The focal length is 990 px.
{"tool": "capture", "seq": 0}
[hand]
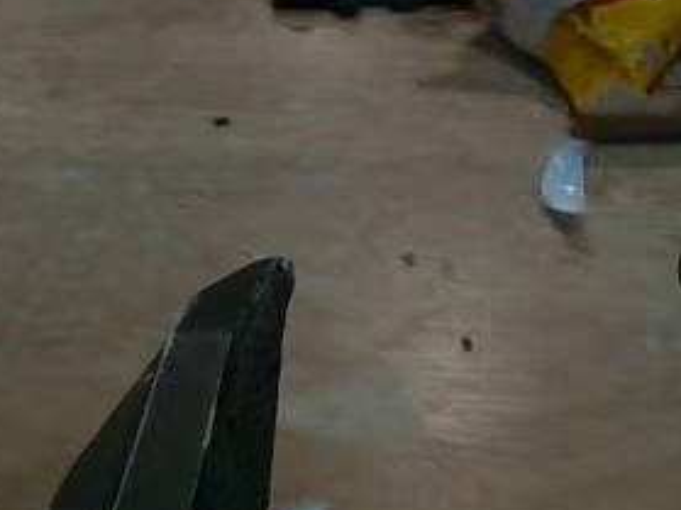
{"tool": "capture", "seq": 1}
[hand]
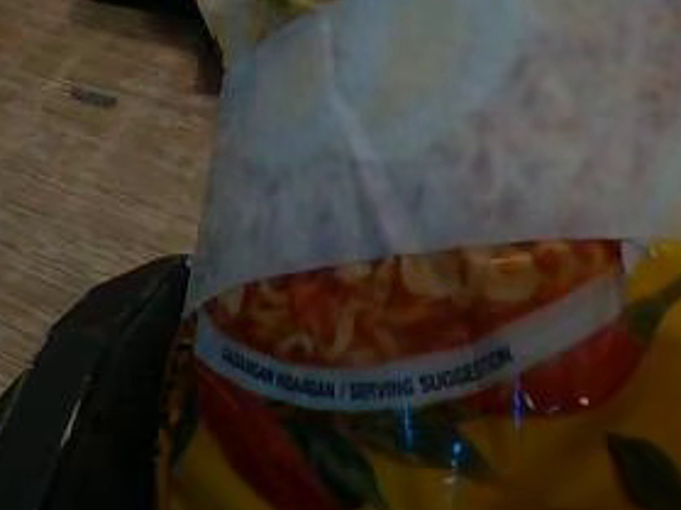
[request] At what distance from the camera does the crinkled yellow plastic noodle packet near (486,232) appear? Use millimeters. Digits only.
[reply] 70
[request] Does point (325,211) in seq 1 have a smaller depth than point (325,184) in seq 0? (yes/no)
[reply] yes
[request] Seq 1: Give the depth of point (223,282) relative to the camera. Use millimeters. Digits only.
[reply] 80
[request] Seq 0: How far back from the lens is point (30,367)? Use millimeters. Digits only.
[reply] 237
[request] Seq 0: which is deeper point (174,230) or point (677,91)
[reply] point (677,91)
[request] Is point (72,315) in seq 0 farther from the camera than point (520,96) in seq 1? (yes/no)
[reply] yes
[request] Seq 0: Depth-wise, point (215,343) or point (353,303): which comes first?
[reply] point (215,343)
